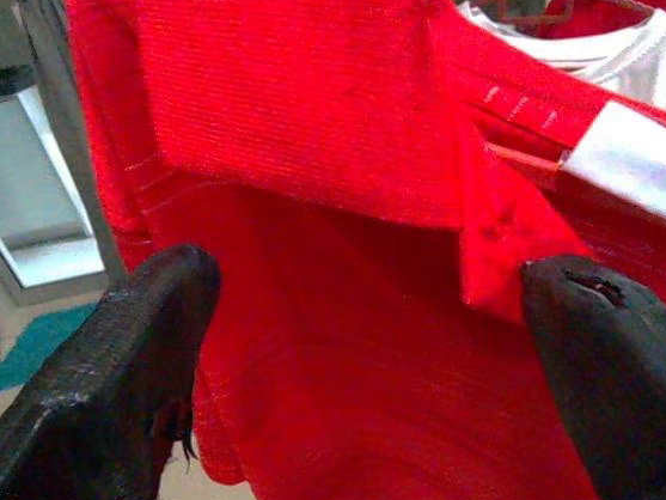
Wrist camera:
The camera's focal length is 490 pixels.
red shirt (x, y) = <325, 190>
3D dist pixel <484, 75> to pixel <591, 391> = 71 mm
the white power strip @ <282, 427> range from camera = white power strip not found
